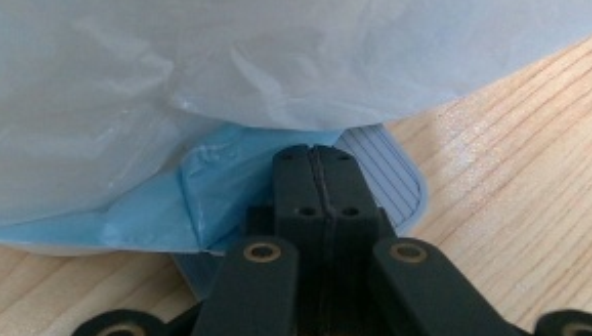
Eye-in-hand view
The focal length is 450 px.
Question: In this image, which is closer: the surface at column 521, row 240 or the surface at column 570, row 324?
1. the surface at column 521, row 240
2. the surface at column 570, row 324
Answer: 2.

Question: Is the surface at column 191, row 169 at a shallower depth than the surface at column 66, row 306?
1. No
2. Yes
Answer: 2.

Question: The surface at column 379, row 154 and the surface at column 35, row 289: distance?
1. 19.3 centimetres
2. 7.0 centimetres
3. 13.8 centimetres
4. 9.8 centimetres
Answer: 4.

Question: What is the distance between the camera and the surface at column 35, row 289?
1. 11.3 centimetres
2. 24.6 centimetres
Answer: 1.

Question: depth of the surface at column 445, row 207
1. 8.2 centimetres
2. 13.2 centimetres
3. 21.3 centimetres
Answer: 2.

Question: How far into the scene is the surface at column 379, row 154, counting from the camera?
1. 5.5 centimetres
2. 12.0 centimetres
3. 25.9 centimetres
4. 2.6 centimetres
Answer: 2.

